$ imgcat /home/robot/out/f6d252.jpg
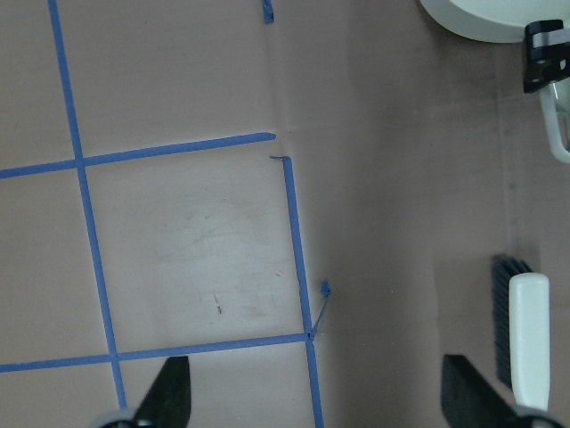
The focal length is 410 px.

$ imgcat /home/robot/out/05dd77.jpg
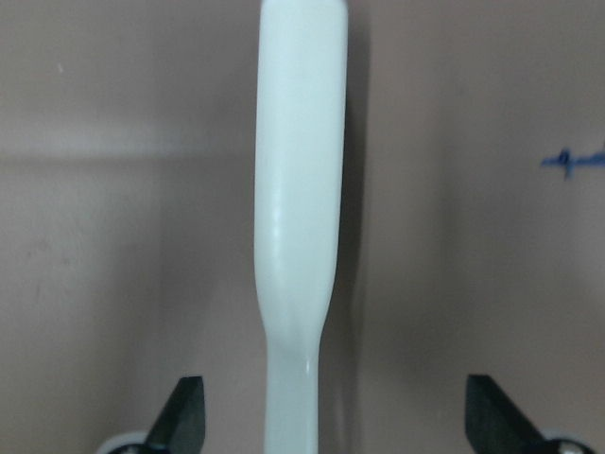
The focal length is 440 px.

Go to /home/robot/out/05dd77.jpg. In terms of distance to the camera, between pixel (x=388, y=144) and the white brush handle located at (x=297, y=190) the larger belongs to pixel (x=388, y=144).
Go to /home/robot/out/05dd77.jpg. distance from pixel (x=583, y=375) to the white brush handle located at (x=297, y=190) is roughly 20.9 cm
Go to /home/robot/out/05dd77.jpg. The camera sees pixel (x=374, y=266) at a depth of 24.3 cm.
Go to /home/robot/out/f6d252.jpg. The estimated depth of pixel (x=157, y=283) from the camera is 49.3 cm.
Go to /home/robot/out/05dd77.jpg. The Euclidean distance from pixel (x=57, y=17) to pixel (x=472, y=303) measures 26.7 cm.
